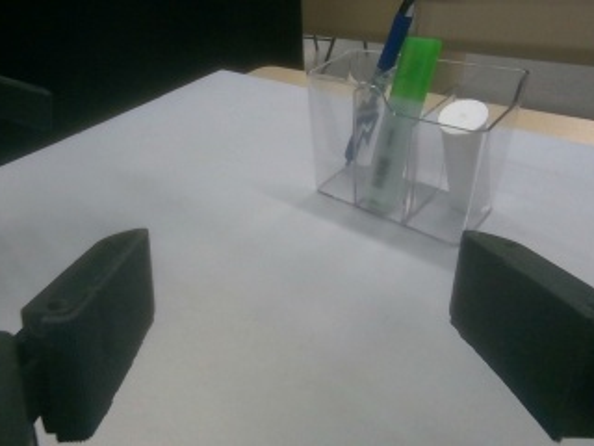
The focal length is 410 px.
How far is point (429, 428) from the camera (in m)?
0.19
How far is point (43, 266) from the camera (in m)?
0.32
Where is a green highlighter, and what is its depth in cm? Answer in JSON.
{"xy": [385, 186], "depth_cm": 28.8}
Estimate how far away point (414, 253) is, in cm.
27.5
